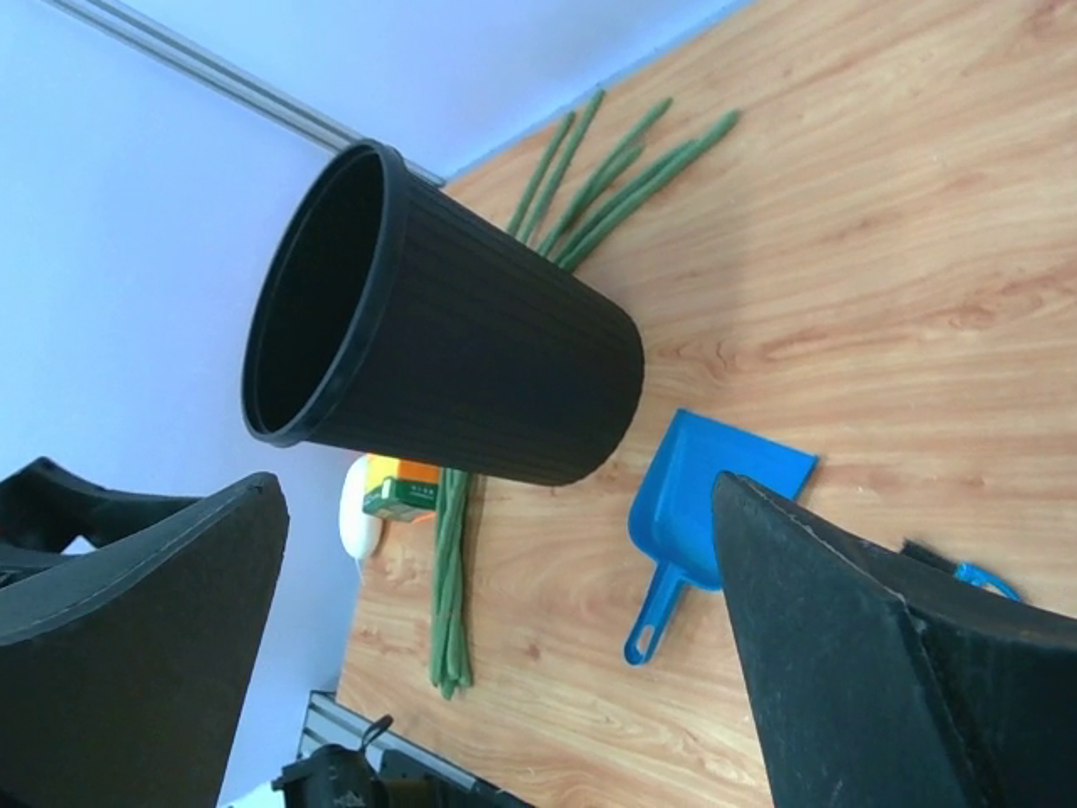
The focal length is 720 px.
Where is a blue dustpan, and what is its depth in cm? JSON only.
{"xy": [704, 450], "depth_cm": 54.3}
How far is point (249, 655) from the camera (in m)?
0.125
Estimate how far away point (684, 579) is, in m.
0.512
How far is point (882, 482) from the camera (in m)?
0.436
